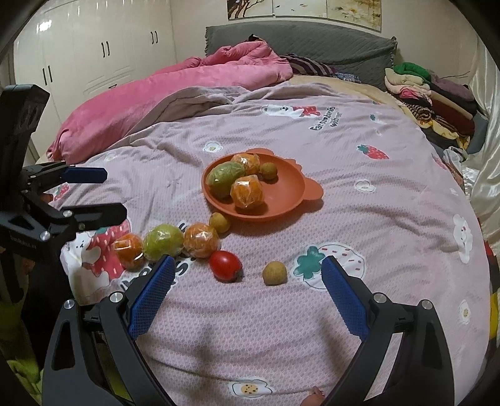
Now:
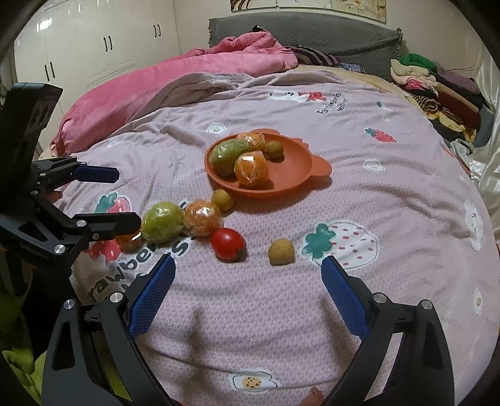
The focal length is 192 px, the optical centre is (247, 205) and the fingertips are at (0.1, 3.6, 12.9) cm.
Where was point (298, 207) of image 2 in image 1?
[290, 230]
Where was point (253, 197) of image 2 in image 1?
[248, 220]
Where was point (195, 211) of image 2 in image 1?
[194, 235]
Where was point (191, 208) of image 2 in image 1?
[190, 231]
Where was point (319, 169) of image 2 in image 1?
[311, 193]
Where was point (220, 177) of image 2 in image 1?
[217, 200]
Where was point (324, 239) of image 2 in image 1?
[314, 261]
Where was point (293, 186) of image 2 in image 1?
[286, 211]
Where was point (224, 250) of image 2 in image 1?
[222, 272]
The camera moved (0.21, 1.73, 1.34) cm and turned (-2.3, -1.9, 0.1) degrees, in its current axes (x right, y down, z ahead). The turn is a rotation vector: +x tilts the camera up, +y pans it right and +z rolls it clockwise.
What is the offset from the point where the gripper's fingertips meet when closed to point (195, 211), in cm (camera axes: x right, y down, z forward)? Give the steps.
Match in image 1: (194, 235)
Lens distortion: small
Corrected for the turn = (194, 235) rotated by (2.3, 1.9, -0.1) degrees = (201, 227)
Disparity in y = 227 - 211 = 16 px
Pixels from centre = 227 - 205 = 22 px
Depth = (focal length × move down - pixels from centre × move ahead) / disparity = (192 × 1.73 - 22 × 1.34) / 16 = (332.16 - 29.48) / 16 = 302.68 / 16 = 18.9 cm
Right of the camera ≈ -5.3 cm
Down from the camera ≈ 0.6 cm
Offset = (right, down, depth) - fingertips = (-5.3, 0.6, 18.9) - (0.1, 3.6, 12.9) = (-5.4, -3.0, 6.0) cm
Between the fingers? no
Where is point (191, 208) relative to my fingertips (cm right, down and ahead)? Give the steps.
Match in image 1: (190, 231)
Lens distortion: too large to triangulate
Depth by eye ≈ 18.8 cm
Right of the camera ≈ -5.7 cm
Down from the camera ≈ 0.3 cm
Offset = (right, down, depth) - fingertips = (-5.7, 0.3, 18.8) - (0.1, 3.6, 12.9) = (-5.8, -3.3, 5.9) cm
Between the fingers? no
